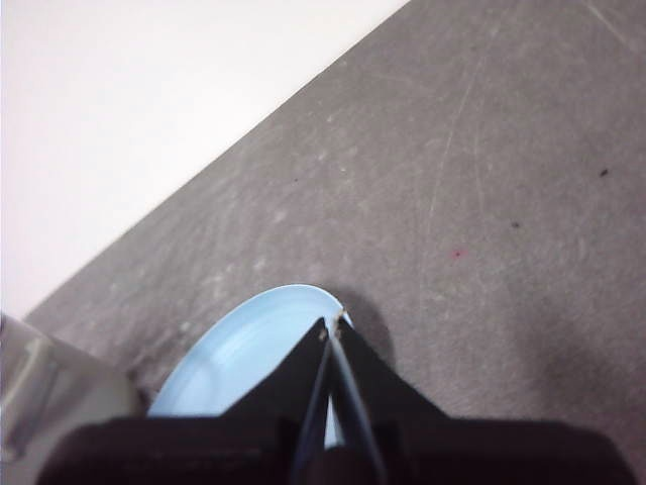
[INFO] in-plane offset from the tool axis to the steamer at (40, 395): left by 0.170 metres, then down by 0.109 metres
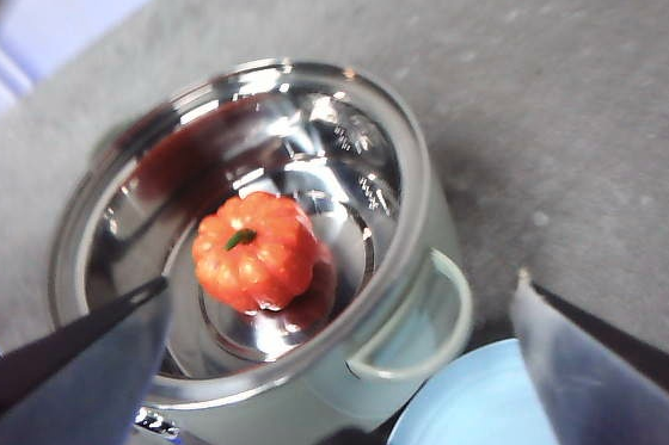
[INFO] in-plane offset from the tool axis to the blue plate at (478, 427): right by 0.082 metres, then down by 0.182 metres
